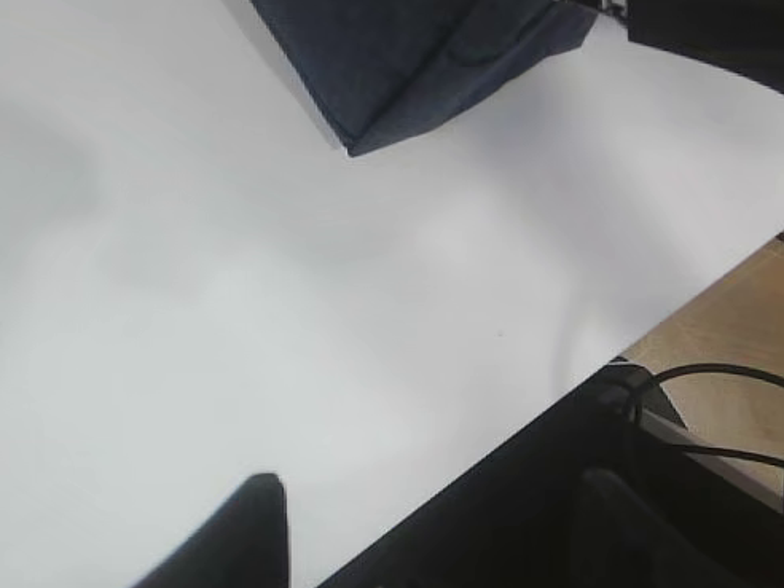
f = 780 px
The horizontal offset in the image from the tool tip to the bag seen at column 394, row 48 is 12 mm left.
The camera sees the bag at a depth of 269 mm.
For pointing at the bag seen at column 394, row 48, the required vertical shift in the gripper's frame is up.
